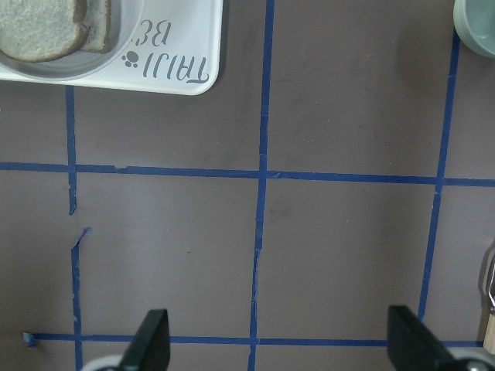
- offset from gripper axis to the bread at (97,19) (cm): 17.1 left, 20.6 up
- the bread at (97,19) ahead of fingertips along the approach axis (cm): 23.8
